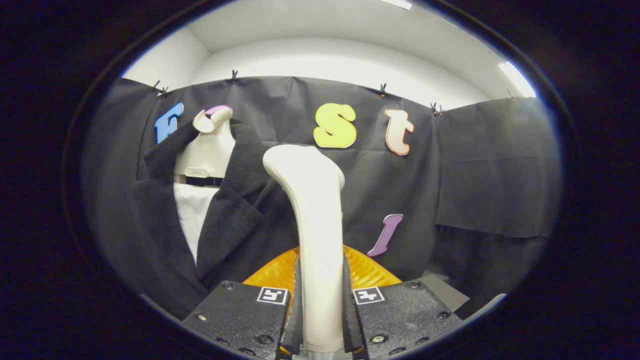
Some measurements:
dark jacket visible: yep
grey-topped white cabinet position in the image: grey-topped white cabinet not found
